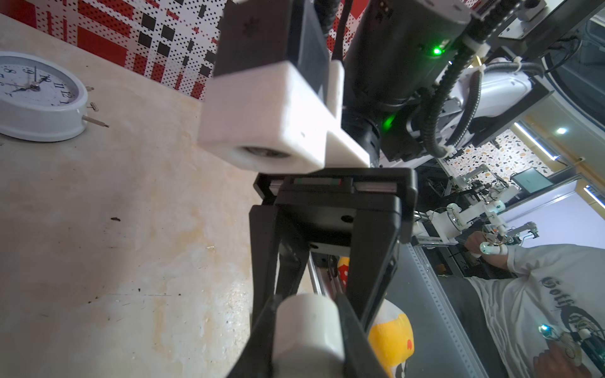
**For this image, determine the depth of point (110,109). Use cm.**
Roughly 31.6 cm

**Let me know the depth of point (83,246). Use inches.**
Roughly 8.7 in

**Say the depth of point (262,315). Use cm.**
Roughly 7.8 cm

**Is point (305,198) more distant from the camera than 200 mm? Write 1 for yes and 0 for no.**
0

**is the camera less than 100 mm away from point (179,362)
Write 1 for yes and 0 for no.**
0

